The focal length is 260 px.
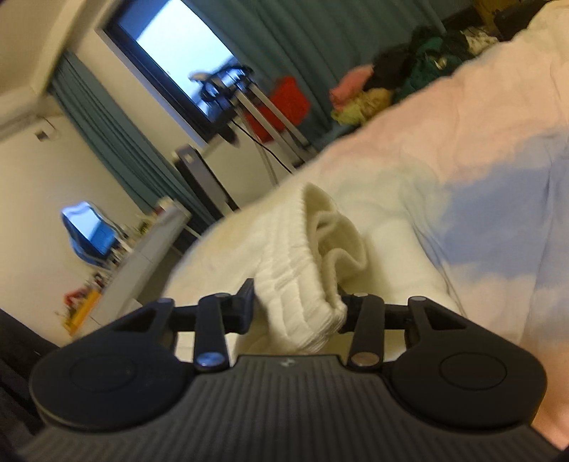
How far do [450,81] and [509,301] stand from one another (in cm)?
47.3

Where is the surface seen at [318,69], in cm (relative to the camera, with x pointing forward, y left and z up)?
(136.1, -16.6, 90.7)

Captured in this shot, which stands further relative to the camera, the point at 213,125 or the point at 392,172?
the point at 213,125

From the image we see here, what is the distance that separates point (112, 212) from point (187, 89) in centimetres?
111.6

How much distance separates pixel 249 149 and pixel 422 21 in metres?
1.459

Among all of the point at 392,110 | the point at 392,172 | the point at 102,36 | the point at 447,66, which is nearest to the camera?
the point at 392,172

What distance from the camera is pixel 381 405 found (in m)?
0.043

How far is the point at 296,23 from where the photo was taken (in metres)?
1.213

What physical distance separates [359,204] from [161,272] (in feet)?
6.317

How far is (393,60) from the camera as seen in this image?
3.308 ft

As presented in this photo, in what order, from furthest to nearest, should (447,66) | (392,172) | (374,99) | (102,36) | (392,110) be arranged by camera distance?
1. (102,36)
2. (374,99)
3. (447,66)
4. (392,110)
5. (392,172)

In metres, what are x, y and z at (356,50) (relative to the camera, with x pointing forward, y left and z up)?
(1.292, -0.393, 1.031)

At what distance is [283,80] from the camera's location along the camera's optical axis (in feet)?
3.708

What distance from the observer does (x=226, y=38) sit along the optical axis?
1.247m

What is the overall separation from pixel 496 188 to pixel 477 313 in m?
0.150

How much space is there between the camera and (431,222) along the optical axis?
0.265 metres

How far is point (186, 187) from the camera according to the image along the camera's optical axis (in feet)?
6.248

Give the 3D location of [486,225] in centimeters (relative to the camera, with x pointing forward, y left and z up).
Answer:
(20.5, -19.0, -0.2)

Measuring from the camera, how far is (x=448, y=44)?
32.09 inches

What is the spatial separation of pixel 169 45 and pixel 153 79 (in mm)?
294

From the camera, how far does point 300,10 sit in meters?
1.167

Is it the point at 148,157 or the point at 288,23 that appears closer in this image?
the point at 288,23
